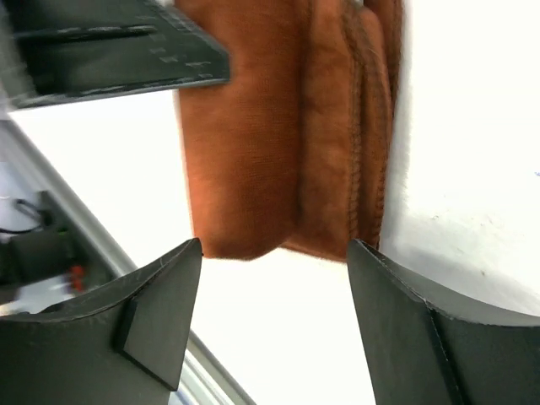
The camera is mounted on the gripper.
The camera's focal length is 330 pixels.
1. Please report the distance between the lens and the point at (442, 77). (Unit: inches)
6.0 in.
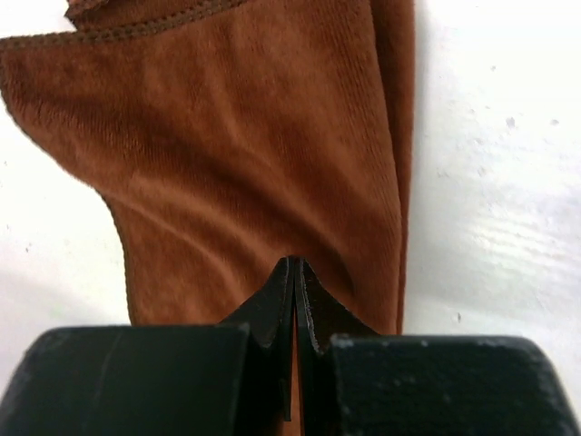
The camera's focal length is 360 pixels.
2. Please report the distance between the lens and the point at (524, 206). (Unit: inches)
5.3 in.
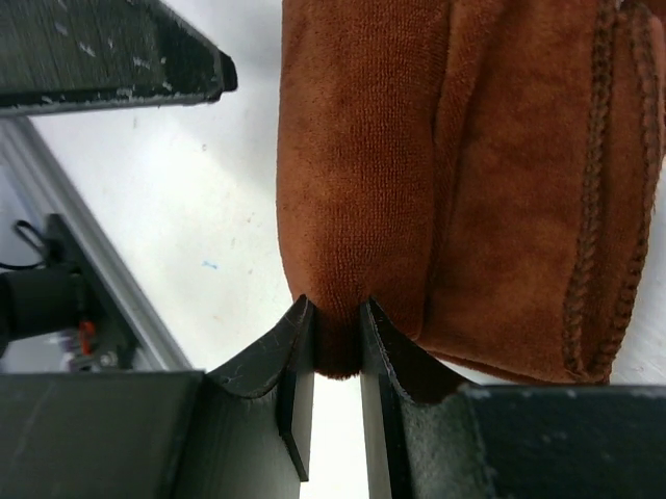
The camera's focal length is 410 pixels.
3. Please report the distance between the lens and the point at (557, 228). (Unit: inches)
5.4 in.
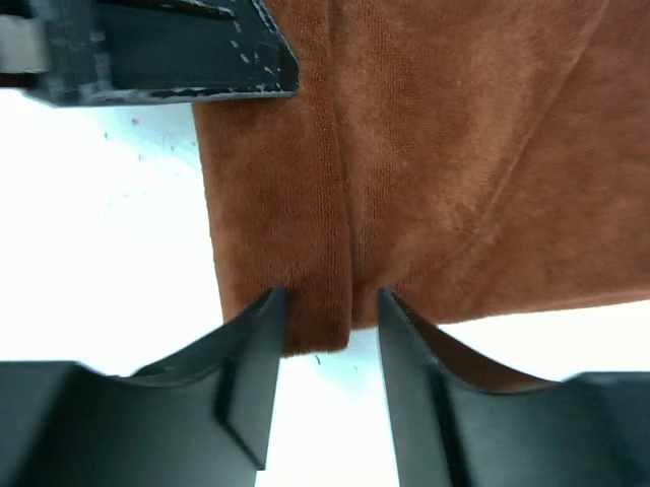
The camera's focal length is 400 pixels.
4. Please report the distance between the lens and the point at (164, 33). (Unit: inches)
4.1 in.
